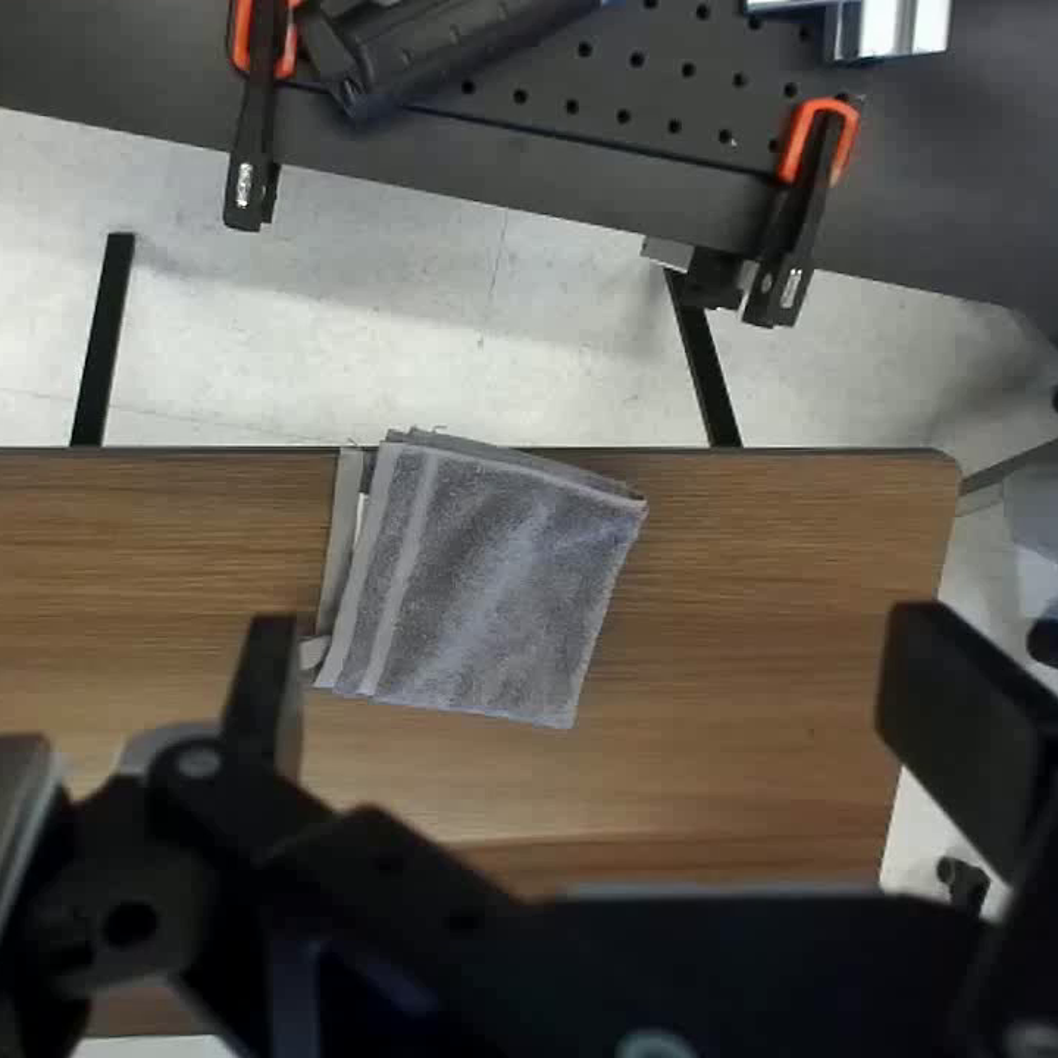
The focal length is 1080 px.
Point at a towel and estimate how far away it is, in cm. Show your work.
Position in the image: (494, 582)
Endpoints: (328, 551), (605, 610)
Span in pixels = sqrt((605 - 328)**2 + (610 - 551)**2) = 283 px
True span ~ 17.4 cm
Depth = focal length * true span / span in pixels = 1080 * 17.4 / 283 = 66.4 cm
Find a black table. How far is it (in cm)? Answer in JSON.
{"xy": [91, 59], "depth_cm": 56.2}
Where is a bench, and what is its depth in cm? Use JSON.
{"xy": [736, 663], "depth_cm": 69.7}
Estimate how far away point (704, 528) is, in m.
0.663
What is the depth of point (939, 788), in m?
0.145
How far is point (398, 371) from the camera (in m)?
1.363
